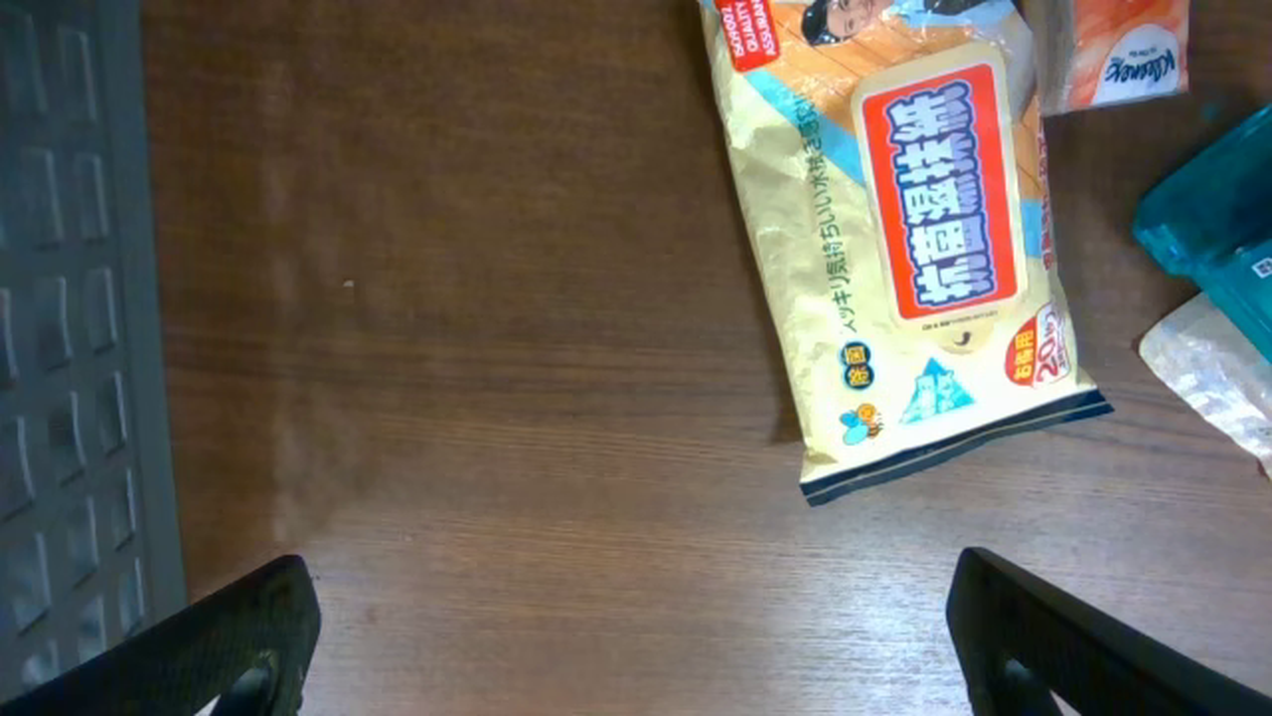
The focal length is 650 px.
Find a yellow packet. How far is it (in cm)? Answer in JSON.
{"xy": [877, 92], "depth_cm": 23.2}
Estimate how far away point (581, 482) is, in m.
0.296
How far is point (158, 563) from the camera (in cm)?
27.1
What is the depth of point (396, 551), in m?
0.299
